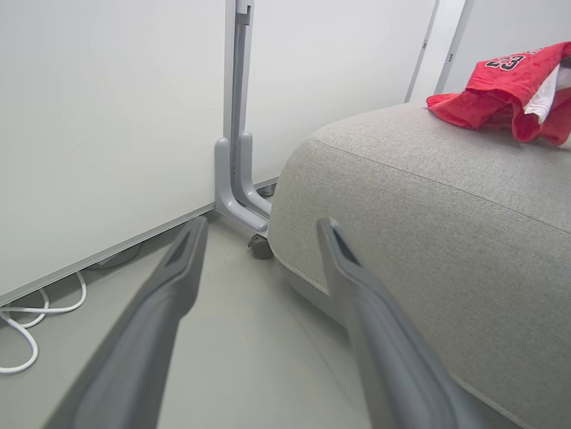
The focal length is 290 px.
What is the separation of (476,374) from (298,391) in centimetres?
24.6

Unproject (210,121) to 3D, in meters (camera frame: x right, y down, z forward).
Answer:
(-0.160, -0.199, 0.610)

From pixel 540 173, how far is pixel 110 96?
1.914ft

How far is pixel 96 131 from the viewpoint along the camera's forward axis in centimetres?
43.7

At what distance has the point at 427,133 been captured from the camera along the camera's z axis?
0.41 meters

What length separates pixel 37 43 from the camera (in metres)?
0.33

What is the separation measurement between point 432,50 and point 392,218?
4.095 feet

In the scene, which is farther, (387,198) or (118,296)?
(118,296)

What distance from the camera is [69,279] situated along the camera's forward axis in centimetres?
56.3

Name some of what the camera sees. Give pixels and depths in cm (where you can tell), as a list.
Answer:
- white cable [22,333]
- grey seat [485,209]: 30.7 cm

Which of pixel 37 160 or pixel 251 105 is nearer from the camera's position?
pixel 37 160

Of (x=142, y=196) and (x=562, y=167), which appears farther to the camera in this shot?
(x=142, y=196)

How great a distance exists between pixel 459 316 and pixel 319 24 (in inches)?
28.74

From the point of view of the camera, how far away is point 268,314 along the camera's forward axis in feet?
1.86

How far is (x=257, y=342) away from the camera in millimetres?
515

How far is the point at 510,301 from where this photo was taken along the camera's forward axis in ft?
0.98

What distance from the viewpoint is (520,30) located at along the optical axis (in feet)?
3.47

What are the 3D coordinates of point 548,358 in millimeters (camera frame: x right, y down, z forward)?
(258, 142, 288)
